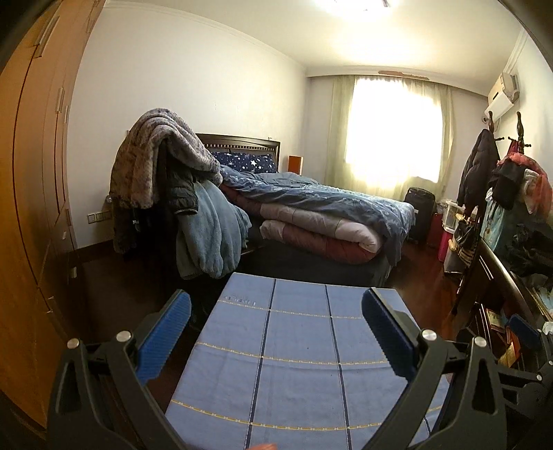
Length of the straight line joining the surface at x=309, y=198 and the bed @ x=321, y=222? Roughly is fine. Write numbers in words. One hundred thirty millimetres
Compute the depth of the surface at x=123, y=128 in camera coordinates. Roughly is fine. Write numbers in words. One thousand four hundred fifty-eight millimetres
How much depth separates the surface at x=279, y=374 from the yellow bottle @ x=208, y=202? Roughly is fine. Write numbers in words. No yellow bottle visible
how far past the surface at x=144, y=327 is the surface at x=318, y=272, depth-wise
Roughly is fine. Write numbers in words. Eight hundred one millimetres
